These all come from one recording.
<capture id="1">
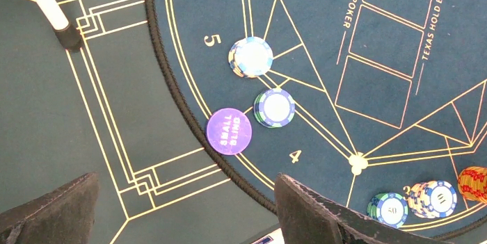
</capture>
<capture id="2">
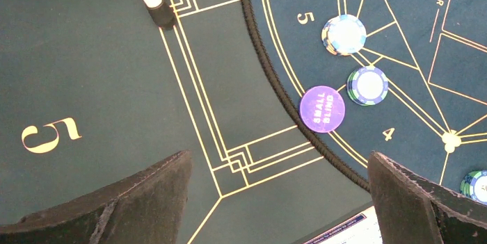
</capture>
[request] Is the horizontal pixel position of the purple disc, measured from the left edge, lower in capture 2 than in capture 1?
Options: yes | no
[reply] no
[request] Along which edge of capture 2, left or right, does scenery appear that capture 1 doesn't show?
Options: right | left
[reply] left
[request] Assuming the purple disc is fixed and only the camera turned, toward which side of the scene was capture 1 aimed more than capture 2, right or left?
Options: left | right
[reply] right
